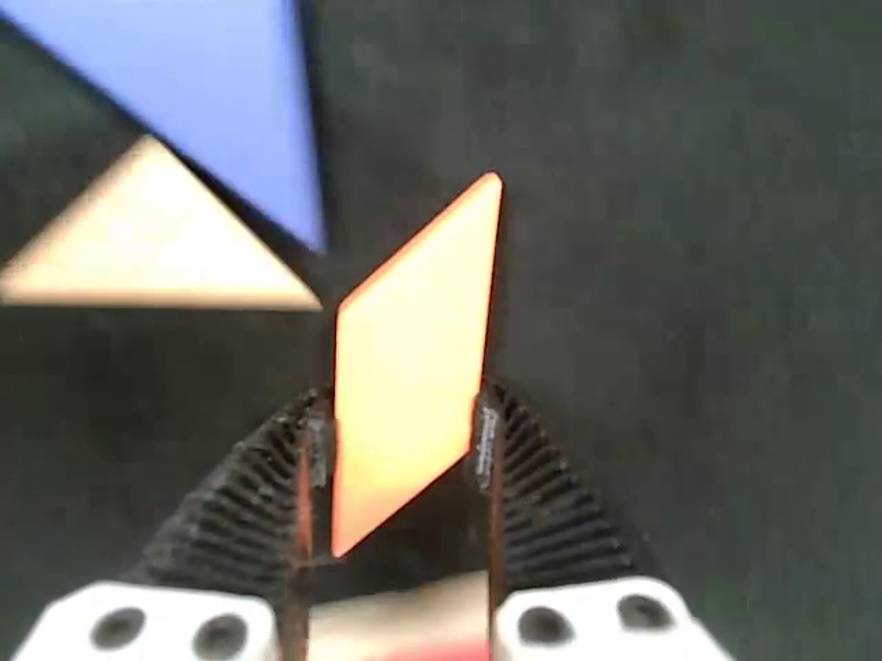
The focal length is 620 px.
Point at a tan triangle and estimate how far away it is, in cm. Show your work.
Location: (150, 254)
Edges: (160, 306), (163, 145)
Apparent size = sqrt((163 - 160)^2 + (306 - 145)^2) = 161 px
Physical size: about 2.9 cm
Depth = focal length * physical size / apparent size = 620 * 2.9 / 161 = 11.2 cm
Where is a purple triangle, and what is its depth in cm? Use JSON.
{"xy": [207, 98], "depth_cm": 10.1}
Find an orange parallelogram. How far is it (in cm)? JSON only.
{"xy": [412, 331], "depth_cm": 11.4}
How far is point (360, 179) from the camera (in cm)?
11.1
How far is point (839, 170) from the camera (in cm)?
12.2
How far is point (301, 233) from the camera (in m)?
0.11
